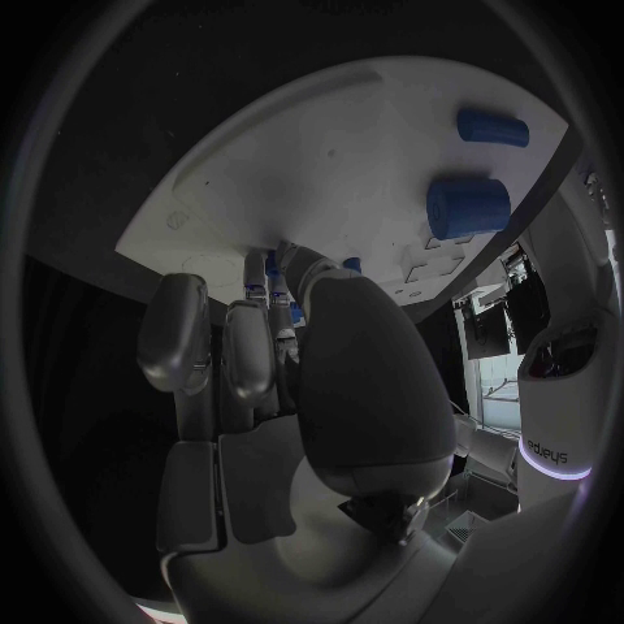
proximity winner the surface at (320, 204) vs the surface at (204, 237):
surface at (320, 204)
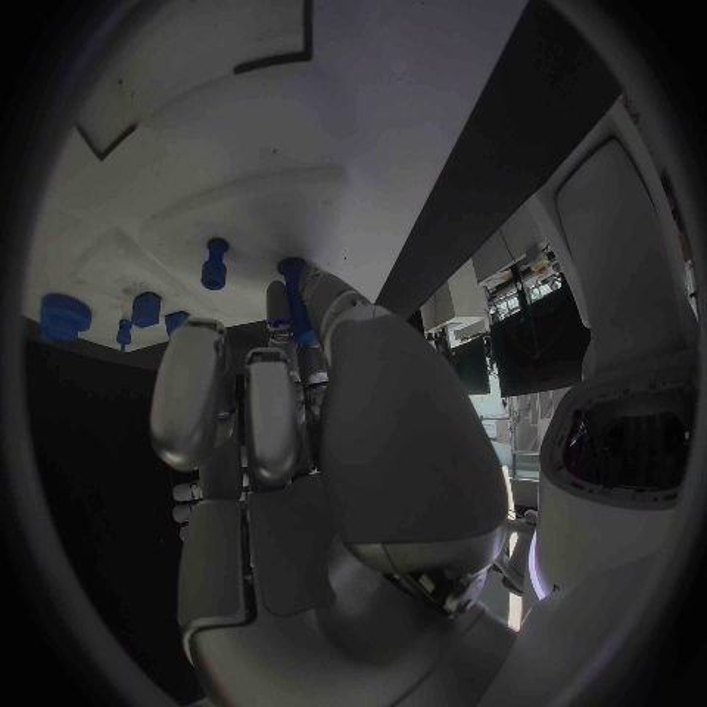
proximity winner the surface at (286, 259) vs the surface at (227, 205):
surface at (227, 205)
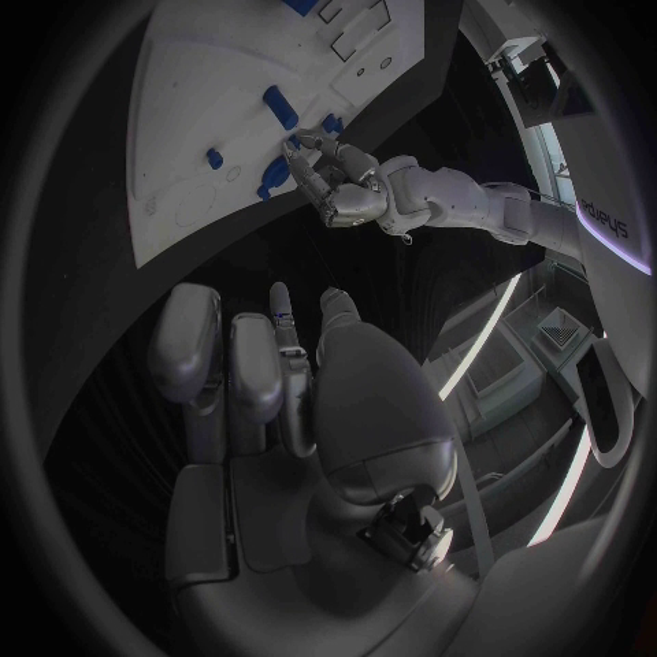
proximity winner the surface at (426, 316) vs the surface at (256, 170):
surface at (256, 170)
